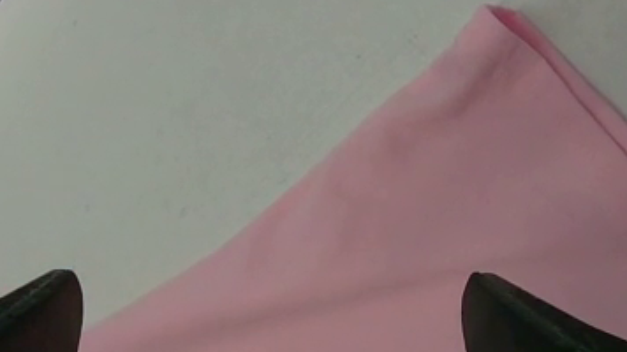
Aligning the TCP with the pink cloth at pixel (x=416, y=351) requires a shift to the right.
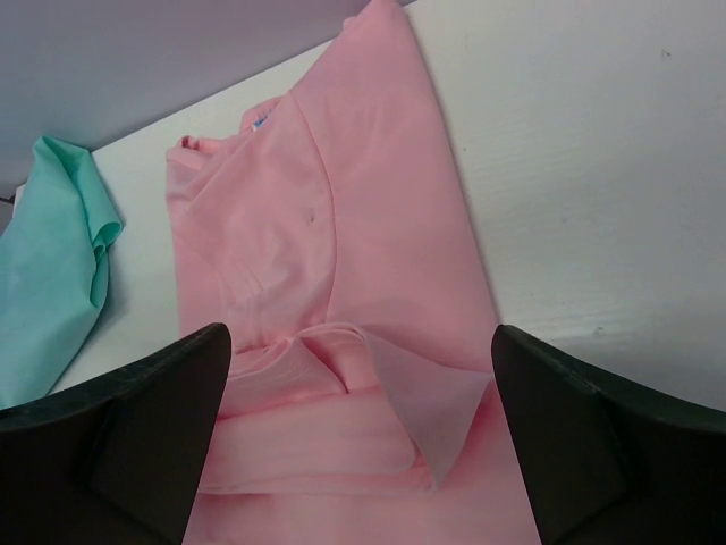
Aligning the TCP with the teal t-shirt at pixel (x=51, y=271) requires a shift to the left.
